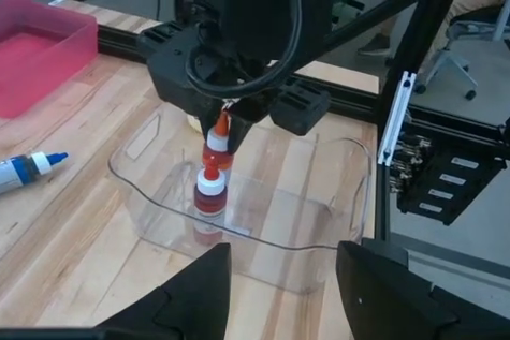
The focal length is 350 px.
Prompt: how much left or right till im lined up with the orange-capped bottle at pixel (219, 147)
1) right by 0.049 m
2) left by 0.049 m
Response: 2)

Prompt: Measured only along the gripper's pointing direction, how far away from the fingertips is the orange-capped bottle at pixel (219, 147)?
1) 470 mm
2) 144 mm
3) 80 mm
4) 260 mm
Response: 4)

